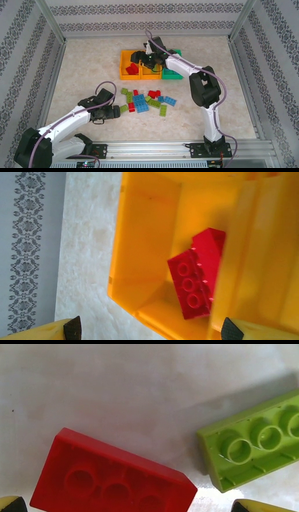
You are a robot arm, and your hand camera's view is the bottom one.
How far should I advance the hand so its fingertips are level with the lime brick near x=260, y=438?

approximately 1.2 in

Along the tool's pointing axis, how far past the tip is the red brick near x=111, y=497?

approximately 0.3 in

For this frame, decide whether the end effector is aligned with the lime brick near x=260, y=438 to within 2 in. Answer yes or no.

no

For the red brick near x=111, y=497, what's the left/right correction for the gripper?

left: 0.3 in

